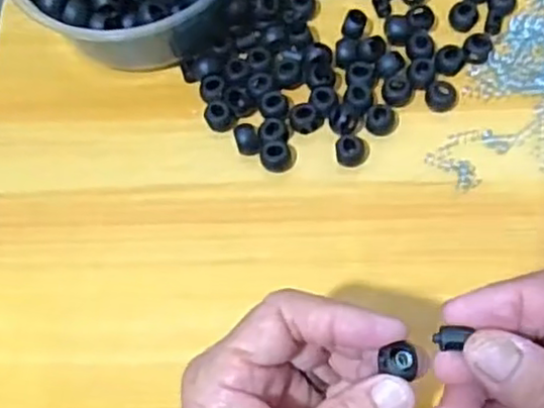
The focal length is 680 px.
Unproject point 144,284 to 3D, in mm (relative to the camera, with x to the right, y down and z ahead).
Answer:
(-70, 45, 372)

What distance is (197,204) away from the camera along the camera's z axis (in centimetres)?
39.9

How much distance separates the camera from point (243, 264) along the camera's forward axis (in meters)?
0.38

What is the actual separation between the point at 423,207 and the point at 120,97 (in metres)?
0.20

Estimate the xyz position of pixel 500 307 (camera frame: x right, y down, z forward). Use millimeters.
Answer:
(82, 37, 240)

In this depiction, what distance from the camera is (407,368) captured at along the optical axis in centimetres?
25.7

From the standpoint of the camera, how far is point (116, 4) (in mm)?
400

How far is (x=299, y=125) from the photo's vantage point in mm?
404

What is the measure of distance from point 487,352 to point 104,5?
283 mm

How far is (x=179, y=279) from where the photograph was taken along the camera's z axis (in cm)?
37.4

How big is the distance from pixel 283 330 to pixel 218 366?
0.03m

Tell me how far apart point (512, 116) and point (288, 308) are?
21.4 cm

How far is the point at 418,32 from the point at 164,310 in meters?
0.23

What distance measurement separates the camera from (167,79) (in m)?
0.44

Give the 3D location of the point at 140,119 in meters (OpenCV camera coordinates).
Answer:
(-0.080, -0.050, 0.428)

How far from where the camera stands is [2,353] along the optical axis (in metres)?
0.36

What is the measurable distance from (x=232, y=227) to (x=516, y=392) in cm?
20.1

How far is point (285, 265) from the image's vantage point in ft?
1.24
